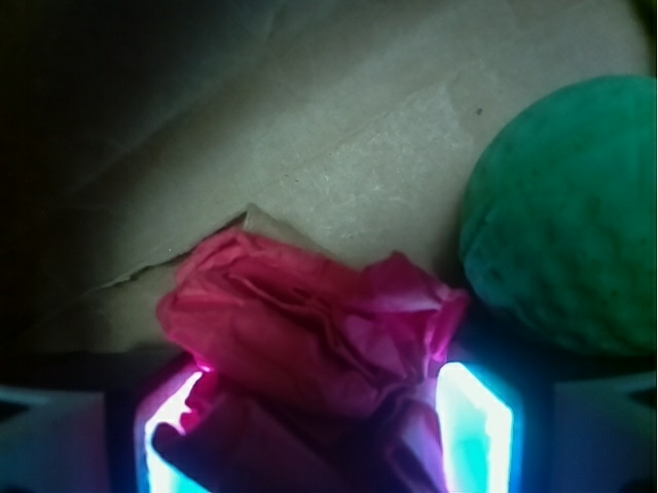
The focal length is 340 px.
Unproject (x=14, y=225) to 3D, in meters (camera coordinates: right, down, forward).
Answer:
(-0.054, -0.005, 0.057)

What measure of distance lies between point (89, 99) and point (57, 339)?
4.7 cm

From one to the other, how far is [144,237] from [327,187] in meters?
0.034

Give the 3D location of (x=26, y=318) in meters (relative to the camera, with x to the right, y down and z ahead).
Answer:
(-0.058, 0.014, 0.064)

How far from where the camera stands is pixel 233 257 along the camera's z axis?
59 millimetres

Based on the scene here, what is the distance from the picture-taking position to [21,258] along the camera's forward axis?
6.0cm

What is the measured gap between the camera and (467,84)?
5.2 cm

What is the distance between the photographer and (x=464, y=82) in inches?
2.04

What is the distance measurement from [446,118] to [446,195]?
0.040 ft

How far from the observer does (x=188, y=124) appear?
0.184 feet

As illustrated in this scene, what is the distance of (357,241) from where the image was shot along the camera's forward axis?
0.055m

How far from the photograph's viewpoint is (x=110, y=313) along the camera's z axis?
0.063 metres

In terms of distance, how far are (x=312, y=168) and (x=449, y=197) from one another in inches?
0.88

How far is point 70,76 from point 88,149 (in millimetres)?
12

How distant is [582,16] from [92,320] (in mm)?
102

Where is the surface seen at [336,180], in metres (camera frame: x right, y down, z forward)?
(0.004, -0.012, 0.055)

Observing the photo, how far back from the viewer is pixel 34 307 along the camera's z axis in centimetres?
6.3

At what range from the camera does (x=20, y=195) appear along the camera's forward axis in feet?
0.182
